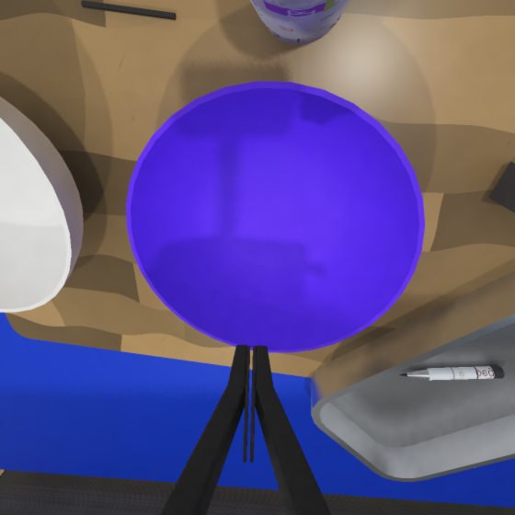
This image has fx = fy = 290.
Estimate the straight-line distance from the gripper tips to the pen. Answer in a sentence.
The pen is 9.7 inches away.
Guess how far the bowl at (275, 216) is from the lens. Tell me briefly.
8.9 inches from the camera.
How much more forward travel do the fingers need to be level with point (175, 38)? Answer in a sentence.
Point (175, 38) is 5.6 inches ahead.
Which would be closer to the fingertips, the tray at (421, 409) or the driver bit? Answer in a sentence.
It would be the driver bit.
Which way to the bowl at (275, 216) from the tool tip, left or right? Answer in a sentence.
I'm going with right.
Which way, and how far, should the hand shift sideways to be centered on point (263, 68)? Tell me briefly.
Roughly 0.2 inches to the right.
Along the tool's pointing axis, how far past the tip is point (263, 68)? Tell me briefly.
5.3 inches or so.
